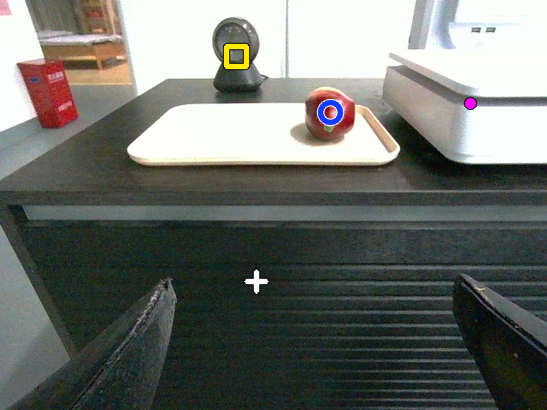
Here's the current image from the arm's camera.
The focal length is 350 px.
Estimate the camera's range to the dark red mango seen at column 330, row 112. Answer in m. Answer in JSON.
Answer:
{"estimate_m": 0.401}
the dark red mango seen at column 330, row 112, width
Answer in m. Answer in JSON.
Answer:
{"estimate_m": 0.060}
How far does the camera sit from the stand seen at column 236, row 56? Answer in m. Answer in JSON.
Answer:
{"estimate_m": 0.676}
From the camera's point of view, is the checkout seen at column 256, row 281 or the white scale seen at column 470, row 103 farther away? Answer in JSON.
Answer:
{"estimate": "checkout"}
